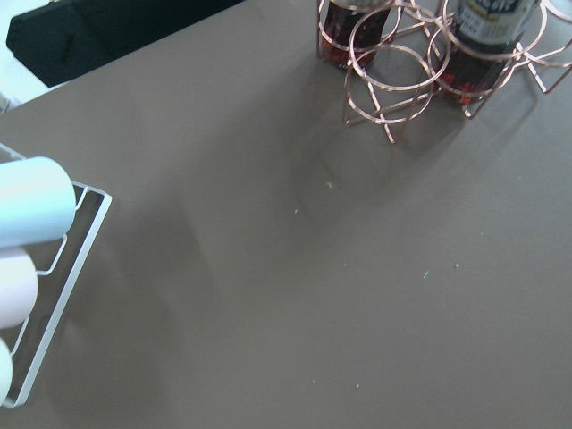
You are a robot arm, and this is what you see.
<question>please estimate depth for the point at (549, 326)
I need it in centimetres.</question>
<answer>about 40.3 centimetres</answer>
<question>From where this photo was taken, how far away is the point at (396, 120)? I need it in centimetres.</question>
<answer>about 47.0 centimetres</answer>
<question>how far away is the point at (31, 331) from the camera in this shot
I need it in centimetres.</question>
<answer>about 42.7 centimetres</answer>
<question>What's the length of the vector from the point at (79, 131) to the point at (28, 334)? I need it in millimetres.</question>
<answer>about 236 millimetres</answer>
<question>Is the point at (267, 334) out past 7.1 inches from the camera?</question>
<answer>yes</answer>
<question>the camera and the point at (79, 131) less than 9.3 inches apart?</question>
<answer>no</answer>
